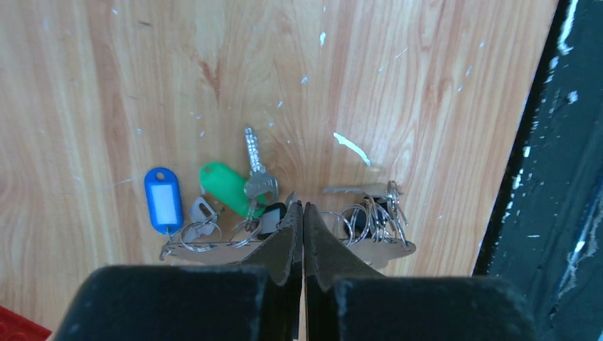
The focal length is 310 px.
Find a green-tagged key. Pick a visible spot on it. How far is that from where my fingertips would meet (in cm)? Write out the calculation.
Where the fingertips would meet: pixel (304, 209), depth ≈ 14.9 cm
Green-tagged key: pixel (222, 182), depth ≈ 20.3 cm
Forward = object depth - fingertip depth = 20.3 - 14.9 = 5.4 cm
Right of the fingertips ≈ -5.4 cm
Down from the fingertips ≈ -1.1 cm
Distance = √(forward² + right² + down²) = √(5.4² + (-5.4)² + (-1.1)²) = 7.7 cm
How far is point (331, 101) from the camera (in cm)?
19.6
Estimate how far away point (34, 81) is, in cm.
18.5
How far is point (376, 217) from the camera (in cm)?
20.7
